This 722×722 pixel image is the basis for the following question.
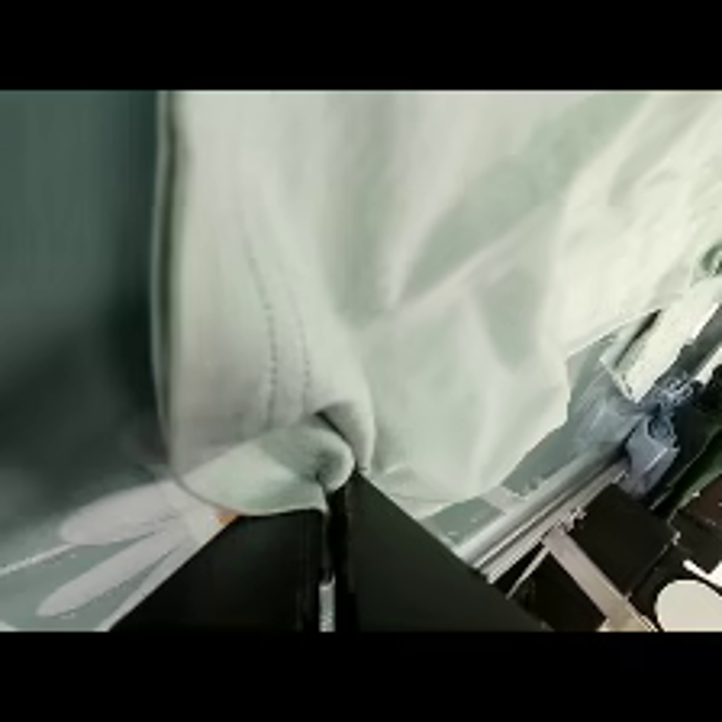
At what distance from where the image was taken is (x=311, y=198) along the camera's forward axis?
0.135 metres

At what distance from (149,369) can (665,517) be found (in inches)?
28.10

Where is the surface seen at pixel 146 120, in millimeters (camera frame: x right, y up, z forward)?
(-24, 33, 100)

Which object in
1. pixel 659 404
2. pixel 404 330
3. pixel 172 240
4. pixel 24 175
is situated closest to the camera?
pixel 24 175

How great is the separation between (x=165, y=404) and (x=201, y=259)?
0.099ft

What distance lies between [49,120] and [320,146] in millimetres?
50

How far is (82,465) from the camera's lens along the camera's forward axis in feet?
0.429

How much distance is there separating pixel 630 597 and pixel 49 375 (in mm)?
642

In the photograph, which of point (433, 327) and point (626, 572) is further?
point (626, 572)

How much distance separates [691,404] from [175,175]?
2.414ft

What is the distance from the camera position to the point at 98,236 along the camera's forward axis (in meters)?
0.105

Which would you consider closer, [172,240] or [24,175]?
[24,175]

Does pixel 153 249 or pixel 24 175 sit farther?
pixel 153 249

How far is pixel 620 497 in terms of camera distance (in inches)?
27.47

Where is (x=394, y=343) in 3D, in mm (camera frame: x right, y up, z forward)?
(14, 7, 193)

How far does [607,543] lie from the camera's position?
66.4cm

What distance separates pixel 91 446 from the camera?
0.130m

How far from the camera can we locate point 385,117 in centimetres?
13.7

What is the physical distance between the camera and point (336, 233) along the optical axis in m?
0.148

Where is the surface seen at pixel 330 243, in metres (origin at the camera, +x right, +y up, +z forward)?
(-0.001, 0.025, 0.148)

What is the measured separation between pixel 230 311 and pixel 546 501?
0.471m

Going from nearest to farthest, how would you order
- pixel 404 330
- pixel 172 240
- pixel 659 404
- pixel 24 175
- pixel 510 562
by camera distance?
pixel 24 175
pixel 172 240
pixel 404 330
pixel 510 562
pixel 659 404

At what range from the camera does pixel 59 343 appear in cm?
11.1
